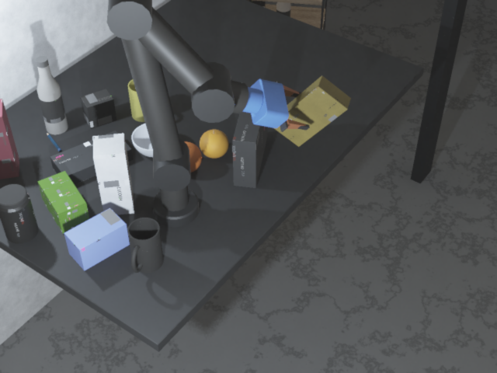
Need depth of the box located at (64, 201) from the camera.
1.89 meters

So how far away from us is pixel (112, 178) in this picture?
1.86 meters

the camera and pixel (470, 298) more than 4 meters apart? Return a boolean.
False

Could you estimate how far pixel (19, 215) is from the camera?
1.82 meters

What's the depth of pixel (147, 175) in this frame?
2.05 meters

Does the gap between the lens and pixel (147, 176) exceed 4.2 meters? Return a boolean.
False

How far does the camera sit from pixel (38, 187)?
2.02 meters

